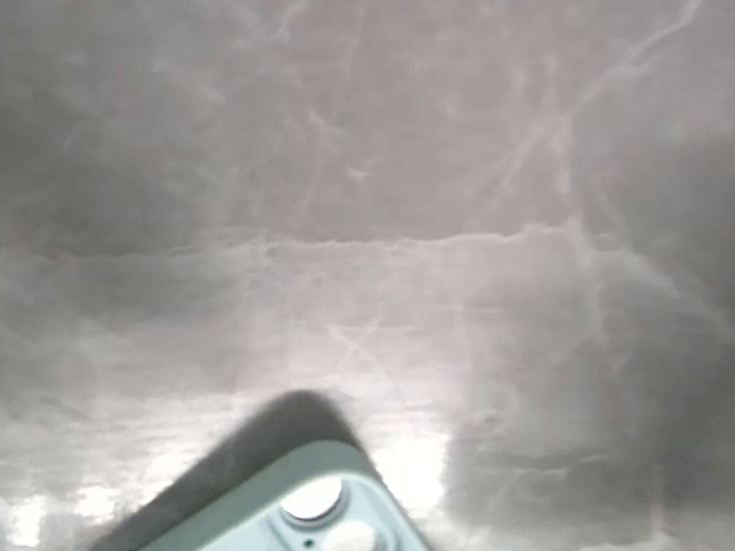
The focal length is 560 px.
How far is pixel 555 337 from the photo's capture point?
0.141 metres

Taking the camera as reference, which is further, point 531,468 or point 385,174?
point 531,468

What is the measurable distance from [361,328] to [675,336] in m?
0.074

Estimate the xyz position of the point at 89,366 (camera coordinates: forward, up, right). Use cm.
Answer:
(10.2, -1.7, -5.5)

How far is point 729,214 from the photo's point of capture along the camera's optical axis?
148mm

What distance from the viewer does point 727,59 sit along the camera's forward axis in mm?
137

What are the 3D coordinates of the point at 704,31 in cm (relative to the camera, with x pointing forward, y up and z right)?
(13.3, 4.4, 6.0)

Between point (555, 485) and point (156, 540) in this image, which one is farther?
point (555, 485)

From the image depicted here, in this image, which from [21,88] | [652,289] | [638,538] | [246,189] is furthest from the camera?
[638,538]

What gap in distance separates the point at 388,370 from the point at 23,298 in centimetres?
7.7

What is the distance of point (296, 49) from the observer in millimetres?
102

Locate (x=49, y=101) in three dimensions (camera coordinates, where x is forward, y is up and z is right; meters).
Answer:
(0.087, 0.029, -0.055)

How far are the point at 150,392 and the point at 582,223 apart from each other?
96 mm

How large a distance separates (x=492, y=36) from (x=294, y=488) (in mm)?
92

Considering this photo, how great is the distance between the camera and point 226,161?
10.2cm

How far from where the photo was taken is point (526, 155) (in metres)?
0.126

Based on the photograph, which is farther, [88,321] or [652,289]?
[652,289]

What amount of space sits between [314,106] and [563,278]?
6.6 centimetres

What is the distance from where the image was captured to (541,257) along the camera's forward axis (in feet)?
0.440

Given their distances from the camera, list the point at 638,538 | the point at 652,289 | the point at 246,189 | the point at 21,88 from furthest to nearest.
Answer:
the point at 638,538
the point at 652,289
the point at 246,189
the point at 21,88

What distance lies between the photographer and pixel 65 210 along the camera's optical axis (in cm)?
9.2

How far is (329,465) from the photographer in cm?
12.4

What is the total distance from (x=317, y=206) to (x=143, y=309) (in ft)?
0.128
